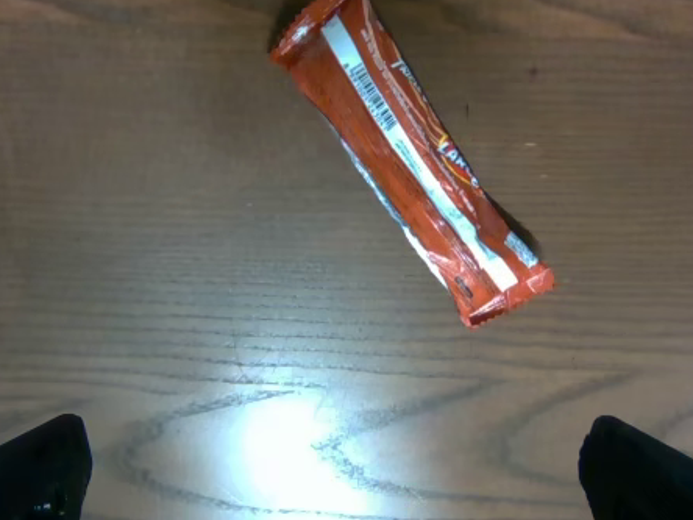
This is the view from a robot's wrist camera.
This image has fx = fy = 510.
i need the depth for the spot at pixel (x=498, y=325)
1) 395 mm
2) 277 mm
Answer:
2)
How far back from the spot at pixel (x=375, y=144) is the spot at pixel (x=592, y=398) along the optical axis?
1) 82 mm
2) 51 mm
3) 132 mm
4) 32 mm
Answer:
2)
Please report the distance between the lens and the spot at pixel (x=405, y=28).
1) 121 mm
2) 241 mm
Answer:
2)
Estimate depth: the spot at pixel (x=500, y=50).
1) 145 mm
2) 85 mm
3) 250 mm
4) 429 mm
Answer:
3)
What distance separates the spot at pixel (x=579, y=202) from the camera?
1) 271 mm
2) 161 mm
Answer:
1)
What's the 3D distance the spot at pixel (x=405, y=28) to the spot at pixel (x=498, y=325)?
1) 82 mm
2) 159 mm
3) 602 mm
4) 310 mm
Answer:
2)
